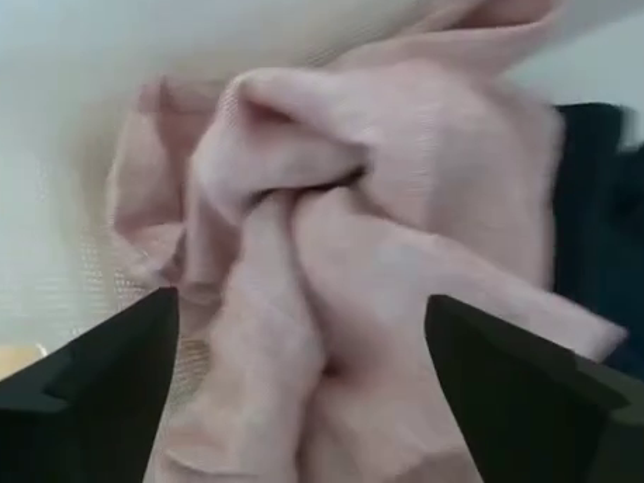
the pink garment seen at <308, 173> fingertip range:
3.1 in
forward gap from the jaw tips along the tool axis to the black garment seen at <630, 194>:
4.2 in
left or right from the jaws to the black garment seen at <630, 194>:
Right
